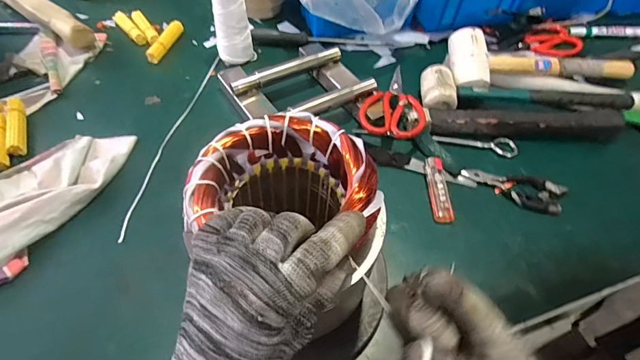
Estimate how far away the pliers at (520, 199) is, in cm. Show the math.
Edge pixels: (460, 172), (564, 196)
True size parallel to the image plane ~ 13.3 cm
Apparent size = sqrt((564 - 460)**2 + (196 - 172)**2) = 107 px
Focal length ~ 380 px
Depth = focal length * true size / apparent size = 380 * 13.3 / 107 = 47.2 cm
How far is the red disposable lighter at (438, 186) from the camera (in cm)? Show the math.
Edge pixels: (431, 157), (445, 224)
True size parallel to the image plane ~ 8.4 cm
Apparent size = sqrt((445 - 431)**2 + (224 - 157)**2) = 68 px
Depth = focal length * true size / apparent size = 380 * 8.4 / 68 = 46.9 cm
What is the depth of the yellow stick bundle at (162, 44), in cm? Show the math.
Edge pixels: (181, 22), (148, 61)
True size parallel to the image plane ~ 8.7 cm
Apparent size = sqrt((181 - 148)**2 + (61 - 22)**2) = 51 px
Depth = focal length * true size / apparent size = 380 * 8.7 / 51 = 64.8 cm
